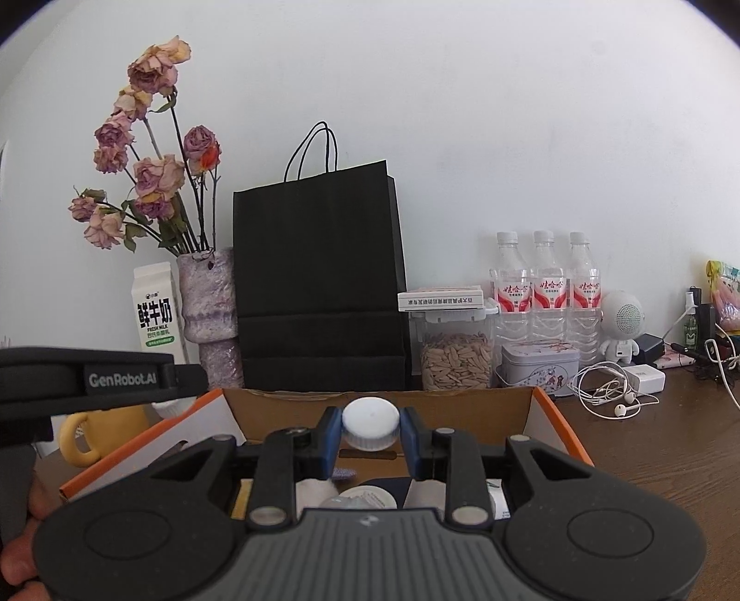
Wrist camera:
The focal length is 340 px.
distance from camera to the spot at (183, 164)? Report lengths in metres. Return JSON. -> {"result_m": 0.409}
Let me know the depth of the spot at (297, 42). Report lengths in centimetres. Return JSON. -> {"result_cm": 49.3}
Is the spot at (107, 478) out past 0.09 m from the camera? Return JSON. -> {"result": true}
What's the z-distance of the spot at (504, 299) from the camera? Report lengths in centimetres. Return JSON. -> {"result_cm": 47.9}
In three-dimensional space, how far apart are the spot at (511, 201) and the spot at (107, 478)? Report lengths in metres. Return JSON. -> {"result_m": 0.616}
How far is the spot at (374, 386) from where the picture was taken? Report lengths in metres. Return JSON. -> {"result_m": 0.475}
